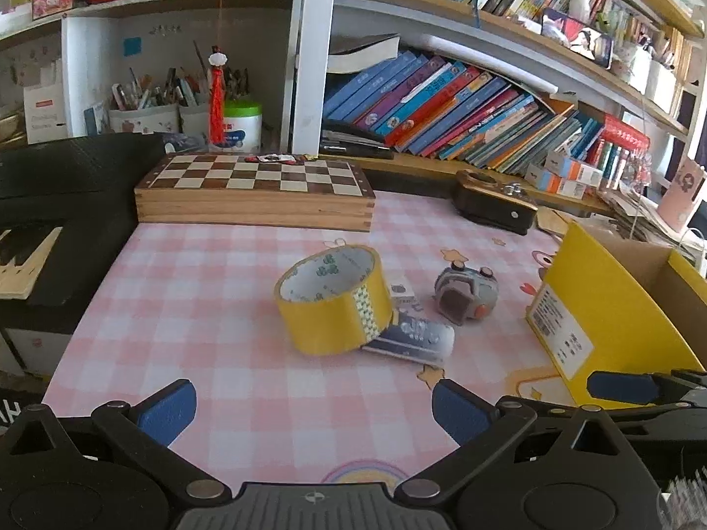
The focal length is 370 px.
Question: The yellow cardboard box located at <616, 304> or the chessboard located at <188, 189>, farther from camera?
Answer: That would be the chessboard.

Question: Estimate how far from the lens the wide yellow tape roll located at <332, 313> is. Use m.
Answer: It's roughly 0.239 meters from the lens.

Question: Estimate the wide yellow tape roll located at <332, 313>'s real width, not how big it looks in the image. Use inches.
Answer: Looks like 3.0 inches.

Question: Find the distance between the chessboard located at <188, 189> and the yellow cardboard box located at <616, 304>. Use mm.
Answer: It's about 439 millimeters.

